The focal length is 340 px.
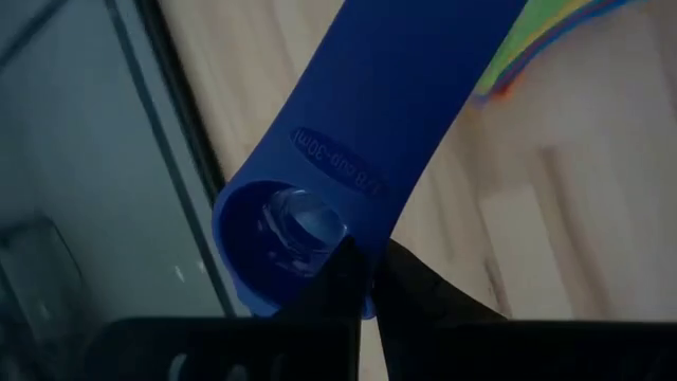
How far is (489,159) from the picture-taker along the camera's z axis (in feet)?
0.905

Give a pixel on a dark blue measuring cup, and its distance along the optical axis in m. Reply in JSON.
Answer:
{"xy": [369, 116], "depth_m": 0.082}

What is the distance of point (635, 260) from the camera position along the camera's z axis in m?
0.250

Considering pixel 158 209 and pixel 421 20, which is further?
pixel 158 209

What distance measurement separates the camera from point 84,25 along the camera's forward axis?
42.6cm

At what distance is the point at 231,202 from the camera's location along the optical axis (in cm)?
9.8

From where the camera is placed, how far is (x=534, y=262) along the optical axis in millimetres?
277

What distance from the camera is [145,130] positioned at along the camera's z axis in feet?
1.362

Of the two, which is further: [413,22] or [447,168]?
[447,168]

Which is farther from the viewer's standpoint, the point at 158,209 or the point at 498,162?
the point at 158,209

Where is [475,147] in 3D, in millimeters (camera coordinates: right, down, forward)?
(109, -38, 278)

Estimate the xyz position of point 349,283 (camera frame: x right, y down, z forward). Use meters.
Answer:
(0.002, 0.019, 0.072)

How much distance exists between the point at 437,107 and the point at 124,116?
461 millimetres

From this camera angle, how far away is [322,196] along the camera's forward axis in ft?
0.288

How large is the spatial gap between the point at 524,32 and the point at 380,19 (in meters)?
0.163

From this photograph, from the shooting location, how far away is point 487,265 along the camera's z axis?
29.3 cm

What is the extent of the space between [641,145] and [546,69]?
83 millimetres

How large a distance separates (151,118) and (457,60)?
42.0 centimetres
